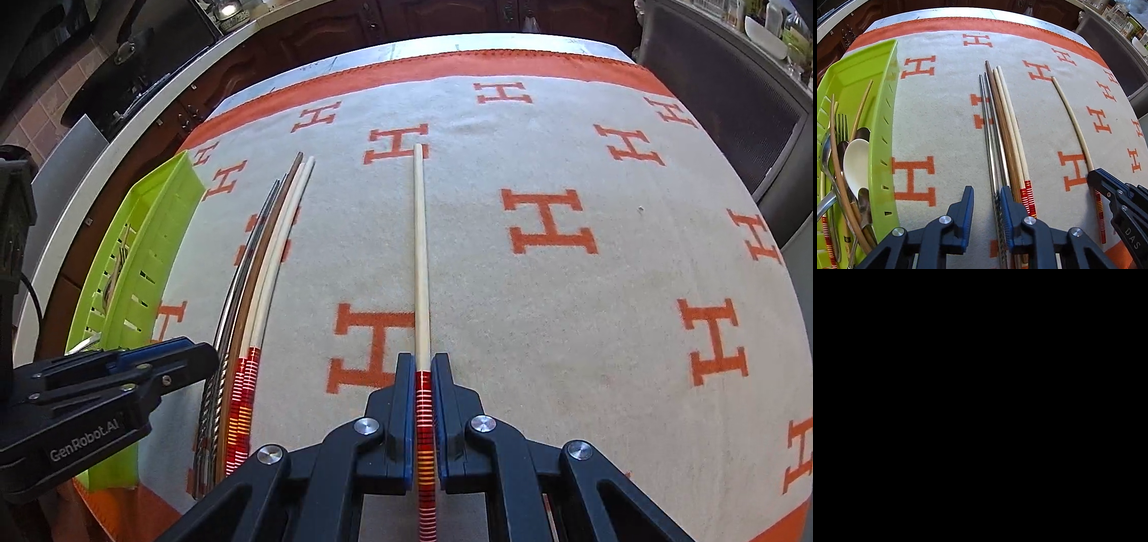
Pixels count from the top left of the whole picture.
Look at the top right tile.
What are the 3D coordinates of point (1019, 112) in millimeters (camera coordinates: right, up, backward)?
(42, 25, -170)

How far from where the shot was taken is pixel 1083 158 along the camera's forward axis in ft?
0.518

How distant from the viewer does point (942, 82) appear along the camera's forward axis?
175 millimetres

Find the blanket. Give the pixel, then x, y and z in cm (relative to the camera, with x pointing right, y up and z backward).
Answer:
(945, 113), at (-3.8, 2.3, -15.7)

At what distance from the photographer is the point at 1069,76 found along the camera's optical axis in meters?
0.225

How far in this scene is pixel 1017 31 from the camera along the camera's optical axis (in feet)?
0.876

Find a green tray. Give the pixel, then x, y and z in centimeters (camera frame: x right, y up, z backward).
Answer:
(885, 82), at (-8.9, 5.0, -11.7)

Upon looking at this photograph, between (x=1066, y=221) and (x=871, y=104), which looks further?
(x=871, y=104)

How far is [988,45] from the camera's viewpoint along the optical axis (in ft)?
0.732

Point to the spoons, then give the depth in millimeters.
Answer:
[856, 163], 93 millimeters

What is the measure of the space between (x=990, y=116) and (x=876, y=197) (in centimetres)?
12.9

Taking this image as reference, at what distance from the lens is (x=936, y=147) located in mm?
140

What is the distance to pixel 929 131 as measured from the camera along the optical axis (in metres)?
0.146

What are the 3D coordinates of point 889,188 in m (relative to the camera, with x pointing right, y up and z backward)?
(-0.078, -0.043, -0.106)

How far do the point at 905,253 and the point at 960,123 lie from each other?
12.4 centimetres

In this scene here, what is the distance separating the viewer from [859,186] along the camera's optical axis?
86mm

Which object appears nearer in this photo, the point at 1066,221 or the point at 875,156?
the point at 875,156

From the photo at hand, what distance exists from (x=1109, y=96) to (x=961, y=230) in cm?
34.7

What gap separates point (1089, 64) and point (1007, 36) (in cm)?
20.6

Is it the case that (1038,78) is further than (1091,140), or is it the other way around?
(1038,78)
